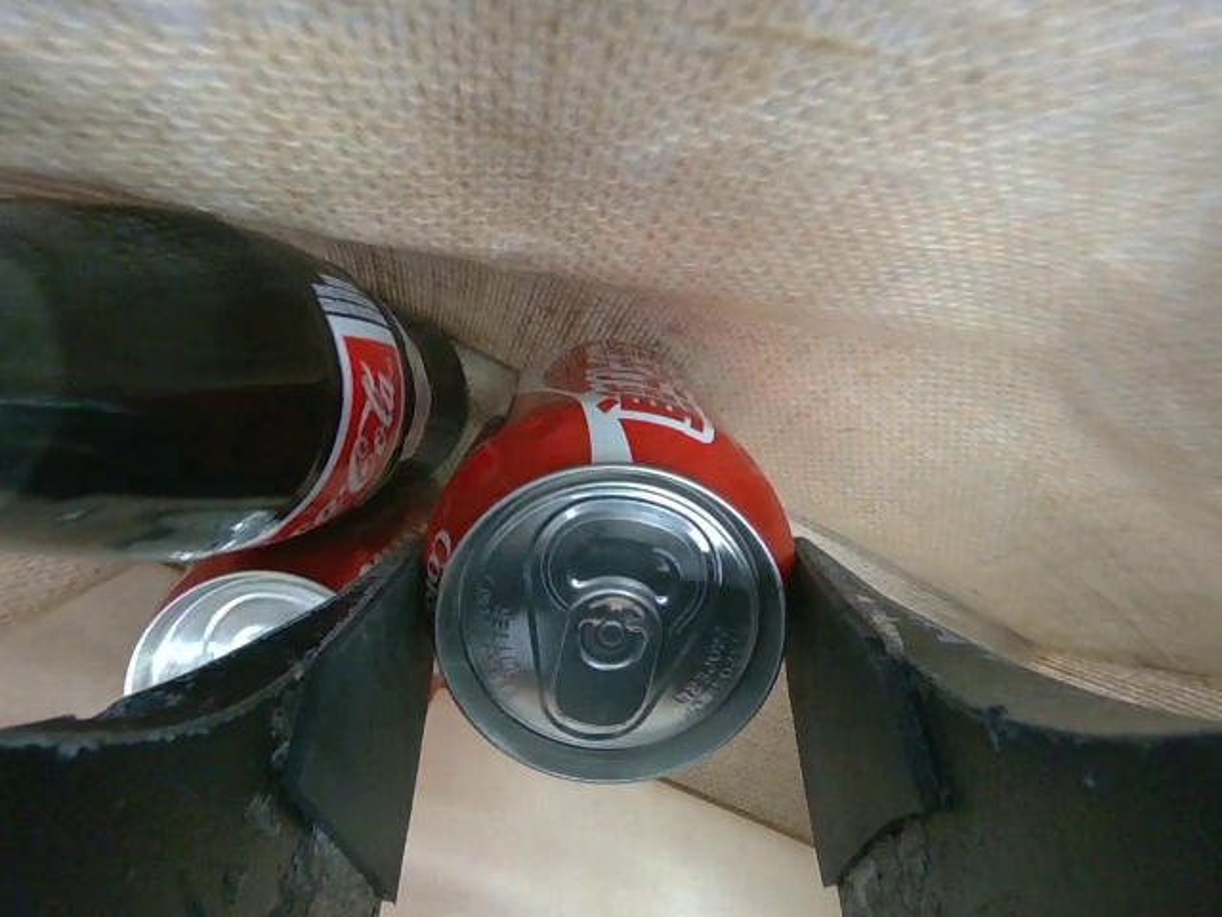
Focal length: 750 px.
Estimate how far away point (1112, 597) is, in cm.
20.8
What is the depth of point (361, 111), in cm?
9.1
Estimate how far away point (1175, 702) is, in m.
0.222
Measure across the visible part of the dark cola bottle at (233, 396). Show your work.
Actual size: about 5.1 cm
Endpoints: (233, 228), (233, 549)
Size in pixels = 549 - 228 = 321 px
